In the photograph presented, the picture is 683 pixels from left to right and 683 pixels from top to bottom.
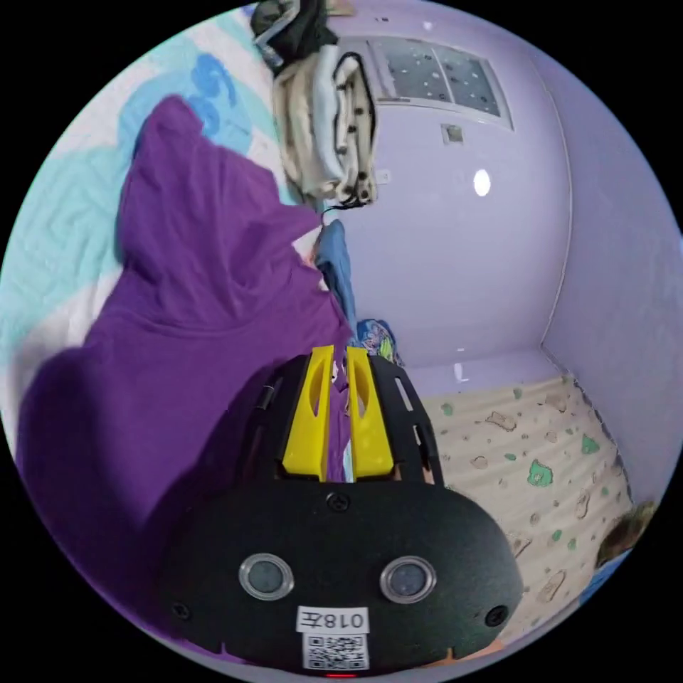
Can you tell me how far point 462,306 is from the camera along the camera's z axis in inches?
63.41

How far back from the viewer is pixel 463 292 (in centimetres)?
152.1

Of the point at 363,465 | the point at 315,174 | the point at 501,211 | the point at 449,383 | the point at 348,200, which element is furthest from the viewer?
the point at 449,383

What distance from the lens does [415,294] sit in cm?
155.8

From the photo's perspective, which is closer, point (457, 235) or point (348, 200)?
point (348, 200)

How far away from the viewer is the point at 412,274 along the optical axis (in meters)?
1.446

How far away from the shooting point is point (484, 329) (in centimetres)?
175.3

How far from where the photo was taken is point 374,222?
1206 mm

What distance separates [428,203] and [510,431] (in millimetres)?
1831

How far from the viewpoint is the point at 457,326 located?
5.714ft

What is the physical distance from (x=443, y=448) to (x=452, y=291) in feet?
4.144

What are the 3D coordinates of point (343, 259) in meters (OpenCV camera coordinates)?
(-0.002, -0.217, 0.467)

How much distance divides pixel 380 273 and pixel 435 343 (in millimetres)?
924

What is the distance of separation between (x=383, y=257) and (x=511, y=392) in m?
1.708

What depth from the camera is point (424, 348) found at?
75.39 inches

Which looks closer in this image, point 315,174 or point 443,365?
point 315,174

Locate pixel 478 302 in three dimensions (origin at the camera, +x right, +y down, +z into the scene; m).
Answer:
(1.233, -0.417, 1.568)

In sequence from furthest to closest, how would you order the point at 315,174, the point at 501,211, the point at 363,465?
the point at 501,211 > the point at 315,174 > the point at 363,465

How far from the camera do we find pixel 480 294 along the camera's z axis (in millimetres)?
1516

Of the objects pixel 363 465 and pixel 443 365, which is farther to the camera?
pixel 443 365

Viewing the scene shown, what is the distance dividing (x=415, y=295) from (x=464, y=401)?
1.023 metres

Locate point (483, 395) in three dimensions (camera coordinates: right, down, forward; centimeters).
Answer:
(128.0, 43.8, 154.7)

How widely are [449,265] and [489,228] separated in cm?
46.7
